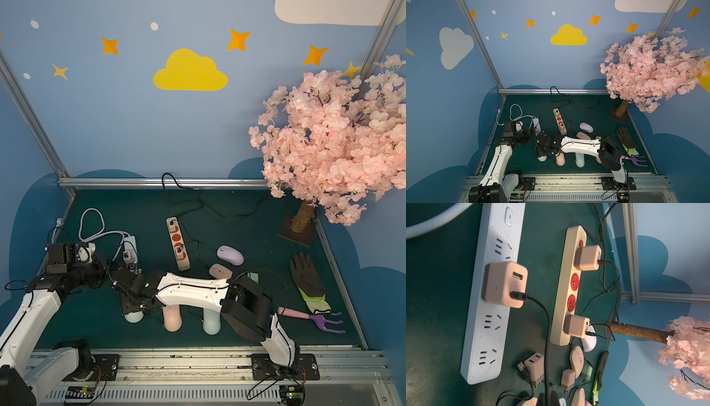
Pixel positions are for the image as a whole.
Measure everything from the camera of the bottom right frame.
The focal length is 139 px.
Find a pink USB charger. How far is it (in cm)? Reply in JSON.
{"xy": [504, 284], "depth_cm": 13.0}
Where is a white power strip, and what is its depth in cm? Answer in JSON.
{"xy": [491, 330], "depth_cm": 17.2}
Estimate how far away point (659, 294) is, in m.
0.76
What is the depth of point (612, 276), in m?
0.63
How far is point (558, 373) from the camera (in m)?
0.37
